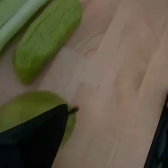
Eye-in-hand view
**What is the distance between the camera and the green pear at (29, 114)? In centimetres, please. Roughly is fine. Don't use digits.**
Twenty centimetres

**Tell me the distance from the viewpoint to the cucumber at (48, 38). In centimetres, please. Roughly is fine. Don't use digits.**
Nineteen centimetres

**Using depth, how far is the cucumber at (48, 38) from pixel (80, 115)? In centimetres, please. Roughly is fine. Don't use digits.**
Eleven centimetres

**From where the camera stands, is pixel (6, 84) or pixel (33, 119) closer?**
Pixel (33, 119)

